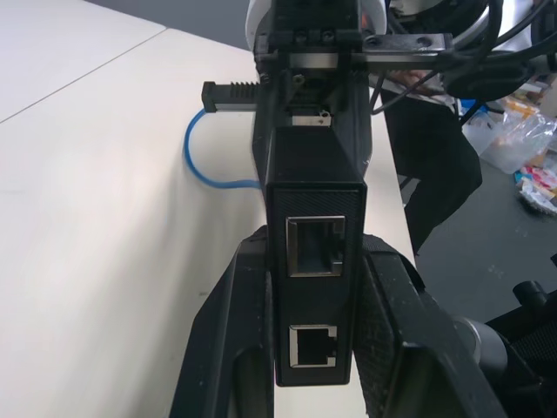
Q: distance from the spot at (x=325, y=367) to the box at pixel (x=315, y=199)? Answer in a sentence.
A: The Euclidean distance from the spot at (x=325, y=367) to the box at pixel (x=315, y=199) measures 1.6 inches.
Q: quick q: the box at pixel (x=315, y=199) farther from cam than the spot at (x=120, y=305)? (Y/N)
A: N
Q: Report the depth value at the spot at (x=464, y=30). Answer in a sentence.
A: The estimated depth of the spot at (x=464, y=30) from the camera is 8.6 inches.
